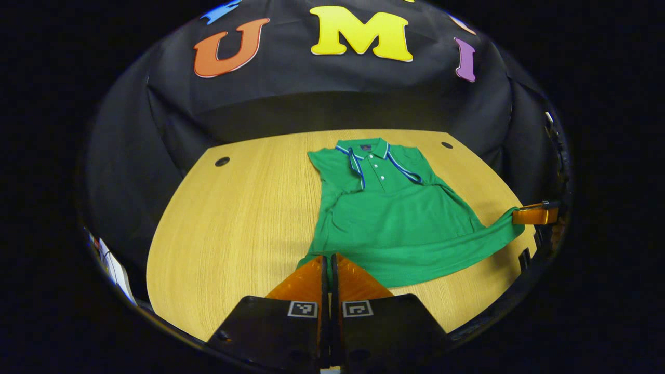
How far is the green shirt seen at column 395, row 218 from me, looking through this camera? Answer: Roughly 27.5 cm
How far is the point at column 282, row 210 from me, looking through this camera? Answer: Roughly 29.5 cm
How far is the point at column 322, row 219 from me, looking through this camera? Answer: Roughly 28.0 cm
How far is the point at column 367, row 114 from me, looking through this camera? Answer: Roughly 52.9 cm
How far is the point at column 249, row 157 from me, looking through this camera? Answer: Roughly 46.1 cm
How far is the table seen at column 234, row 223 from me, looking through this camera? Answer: Roughly 26.6 cm
